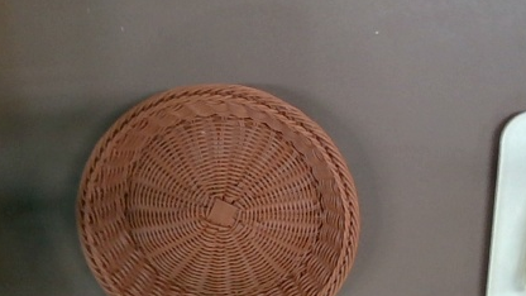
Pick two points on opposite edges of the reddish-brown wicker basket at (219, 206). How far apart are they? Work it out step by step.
Real size: about 28.8 cm
Edges: (79, 215), (358, 215)
Apparent size = 358 - 79 = 279 px
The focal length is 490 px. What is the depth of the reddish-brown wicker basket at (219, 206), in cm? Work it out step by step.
Distance from the camera = focal length * real size / apparent size = 490 * 28.8 / 279 = 50.6 cm
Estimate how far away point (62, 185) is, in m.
0.550
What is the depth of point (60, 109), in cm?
52.9
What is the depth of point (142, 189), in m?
0.539
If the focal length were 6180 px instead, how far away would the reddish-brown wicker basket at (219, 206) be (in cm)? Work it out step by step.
Distance from the camera = focal length * real size / apparent size = 6180 * 28.8 / 279 = 637.9 cm
